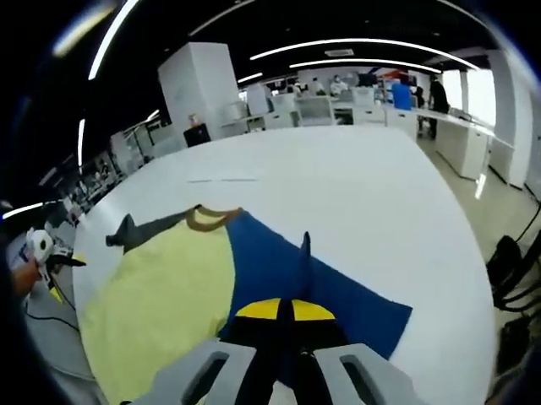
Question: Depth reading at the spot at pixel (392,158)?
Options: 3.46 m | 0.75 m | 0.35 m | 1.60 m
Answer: 0.35 m

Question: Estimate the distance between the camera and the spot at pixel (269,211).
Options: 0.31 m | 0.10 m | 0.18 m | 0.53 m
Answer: 0.31 m

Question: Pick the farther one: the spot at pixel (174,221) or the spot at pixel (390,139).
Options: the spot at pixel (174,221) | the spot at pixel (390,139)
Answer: the spot at pixel (390,139)

